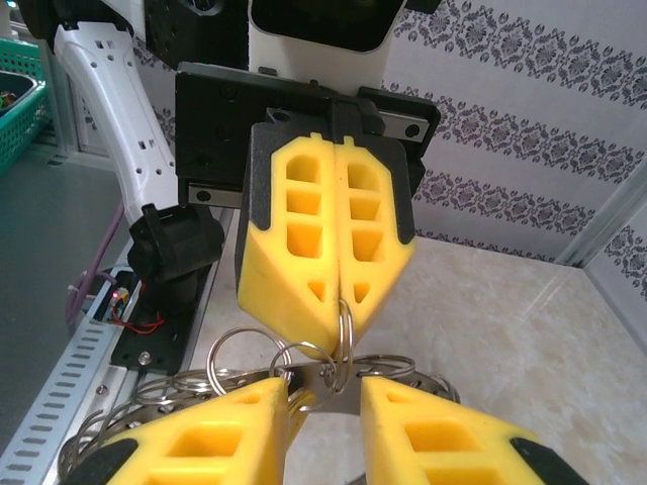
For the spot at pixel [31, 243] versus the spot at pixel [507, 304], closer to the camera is the spot at pixel [31, 243].
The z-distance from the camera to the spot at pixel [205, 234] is 41.4 cm.
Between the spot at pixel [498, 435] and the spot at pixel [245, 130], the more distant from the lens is the spot at pixel [245, 130].
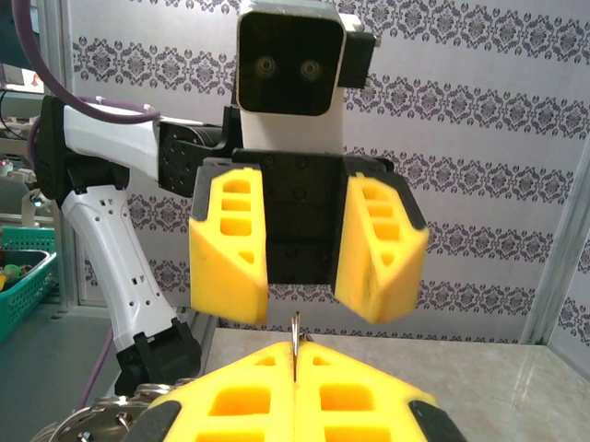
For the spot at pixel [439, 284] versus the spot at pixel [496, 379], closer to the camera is the spot at pixel [496, 379].
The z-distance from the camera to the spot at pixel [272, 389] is 6.9 cm.
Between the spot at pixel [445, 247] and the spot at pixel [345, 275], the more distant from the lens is the spot at pixel [445, 247].
